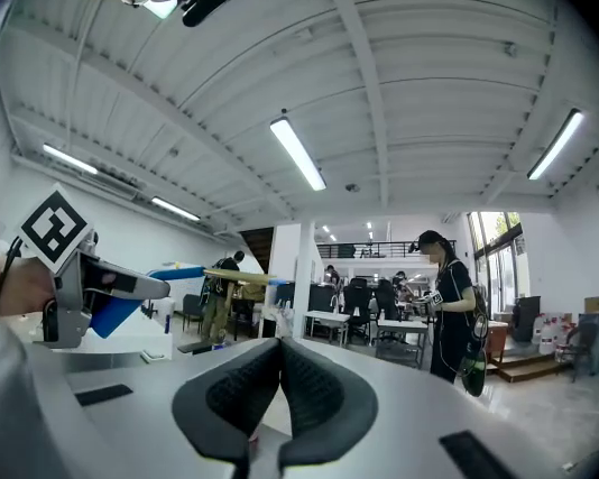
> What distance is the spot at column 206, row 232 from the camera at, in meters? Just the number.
5.328
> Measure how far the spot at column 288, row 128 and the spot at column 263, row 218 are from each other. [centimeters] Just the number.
312.2
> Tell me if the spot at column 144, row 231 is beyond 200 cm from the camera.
Yes.
